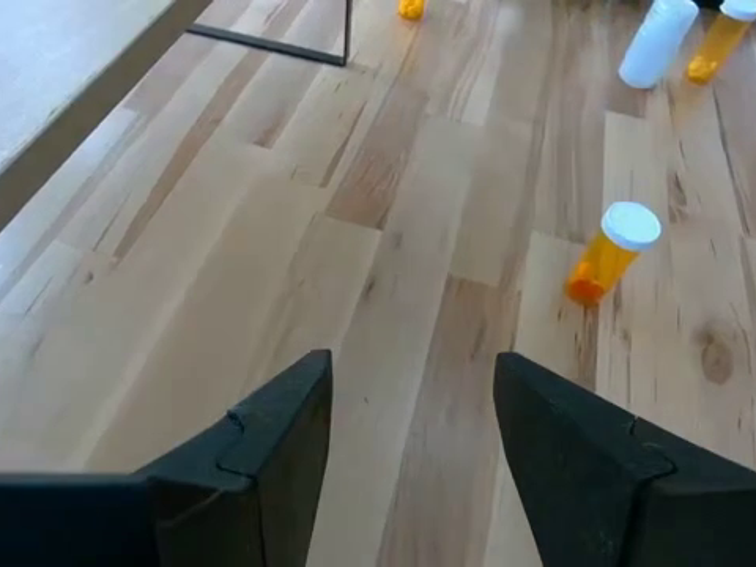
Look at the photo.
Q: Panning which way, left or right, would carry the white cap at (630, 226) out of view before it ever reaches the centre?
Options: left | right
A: left
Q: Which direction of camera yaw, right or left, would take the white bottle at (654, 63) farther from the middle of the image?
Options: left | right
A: left
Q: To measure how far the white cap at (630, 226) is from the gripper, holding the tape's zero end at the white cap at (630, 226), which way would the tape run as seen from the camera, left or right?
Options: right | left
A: left
